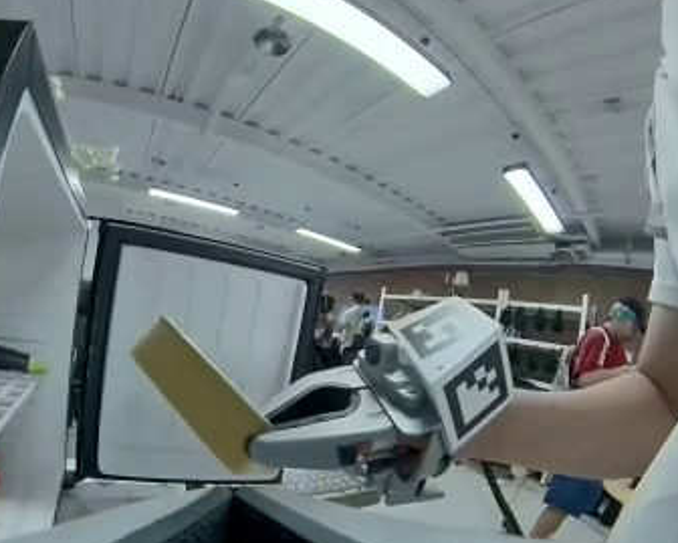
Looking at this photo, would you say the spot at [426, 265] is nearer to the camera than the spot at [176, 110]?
Nope
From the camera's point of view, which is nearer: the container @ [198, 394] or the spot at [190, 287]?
The container @ [198, 394] is closer.
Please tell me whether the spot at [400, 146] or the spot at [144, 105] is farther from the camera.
Probably the spot at [400, 146].
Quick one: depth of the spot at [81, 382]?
0.34 metres or so.
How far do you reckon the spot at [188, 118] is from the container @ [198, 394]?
Close to 2.95 metres.
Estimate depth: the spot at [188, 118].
That's 2.46 metres.
